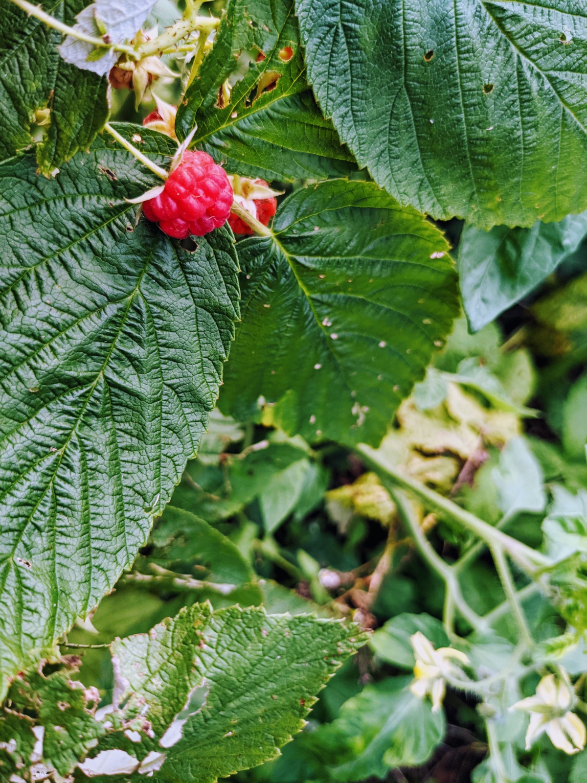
Q: For the log: distance between the green stem seen at (x=458, y=515) and the ripe red raspberry seen at (x=191, y=198)? Round it.
A: approx 15 centimetres
Q: the depth at the ripe red raspberry seen at (x=191, y=198)? Round it.
A: Looks like 12 centimetres.
Q: Depth to the green stem seen at (x=458, y=515), please. Round it.
A: 23 centimetres from the camera.
